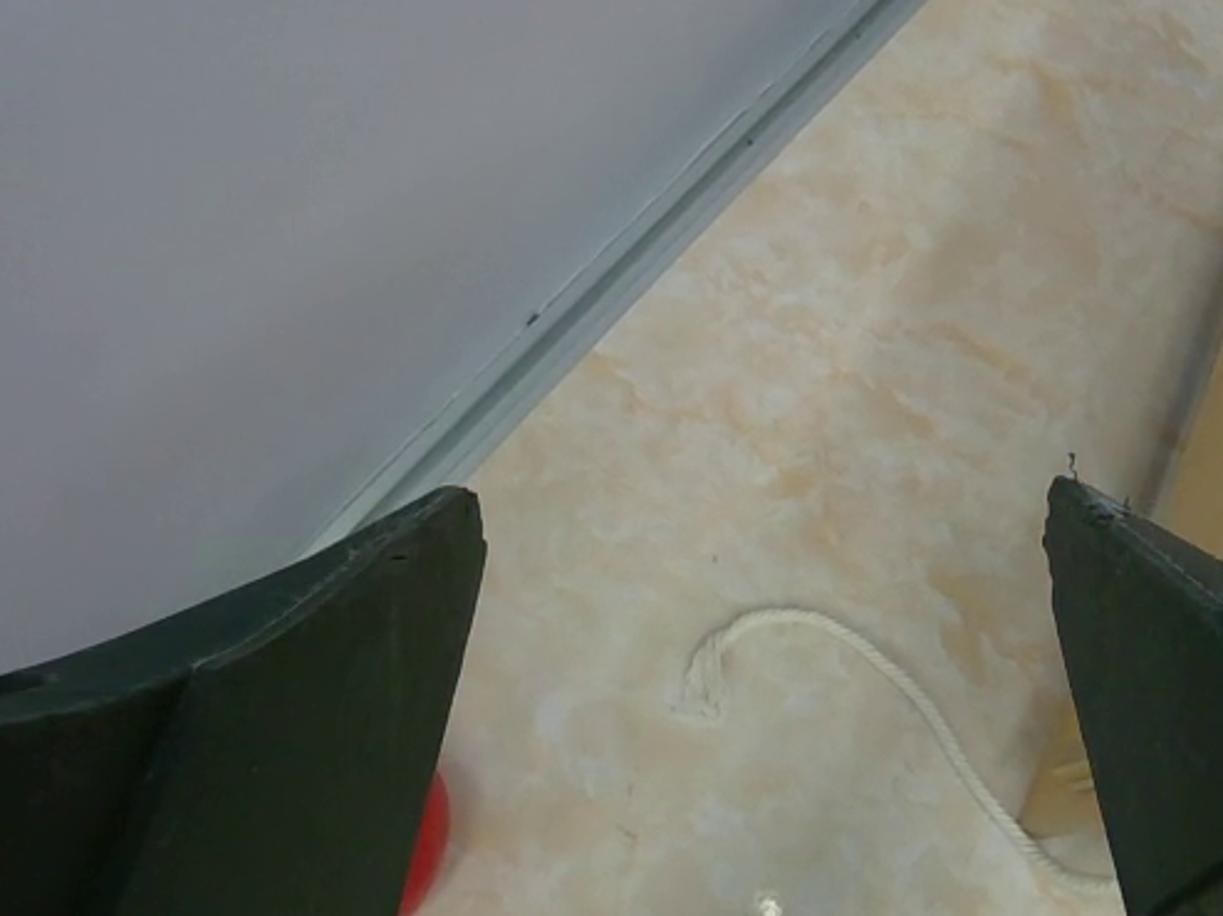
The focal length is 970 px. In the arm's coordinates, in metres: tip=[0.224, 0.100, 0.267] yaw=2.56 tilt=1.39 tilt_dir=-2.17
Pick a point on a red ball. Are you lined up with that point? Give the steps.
Red ball: pixel (439, 845)
Spot straight below the gripper: (715, 760)
Error right in the picture ~ -0.098 m
Error up in the picture ~ -0.032 m
Picture right, in the arm's axes = (cos(yaw), sin(yaw)) = (cos(2.56), sin(2.56)) = (-0.836, 0.549)
Picture up, in the arm's axes = (-sin(yaw), cos(yaw)) = (-0.549, -0.836)
Move = error right * picture right + error up * picture up = -0.098 * (-0.836, 0.549) + (-0.032) * (-0.549, -0.836) = (0.099, -0.027) m
Target = tip + move = (0.224, 0.100) + (0.099, -0.027) = (0.323, 0.073) m
Distance to move = sqrt(0.099**2 + (-0.027)**2) = 0.103 m
Lined up (within 0.02 m)? 0.103 >= 0.02, so no
